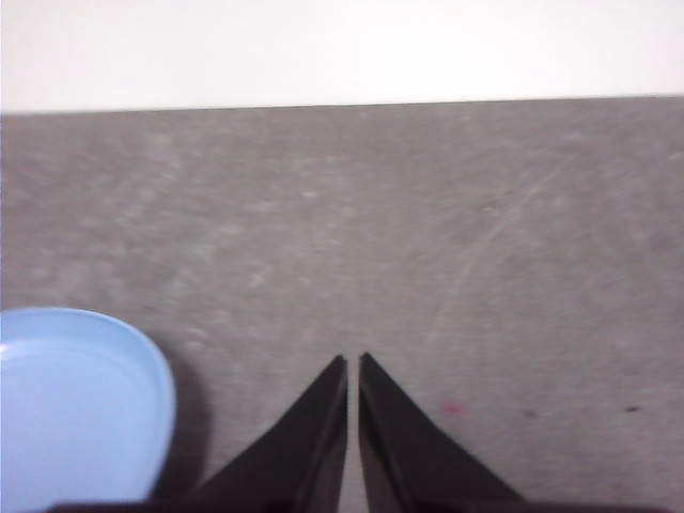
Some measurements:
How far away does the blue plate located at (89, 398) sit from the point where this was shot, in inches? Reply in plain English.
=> The blue plate lies at roughly 10.3in from the camera.
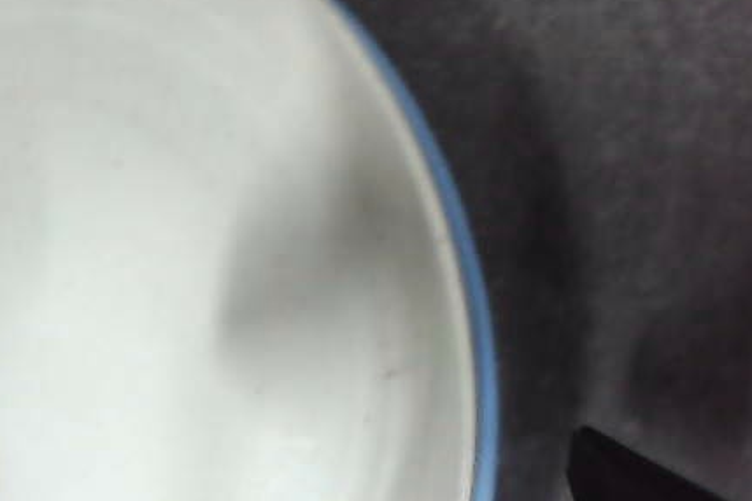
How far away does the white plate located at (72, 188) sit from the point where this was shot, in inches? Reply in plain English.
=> The white plate lies at roughly 7.1in from the camera.
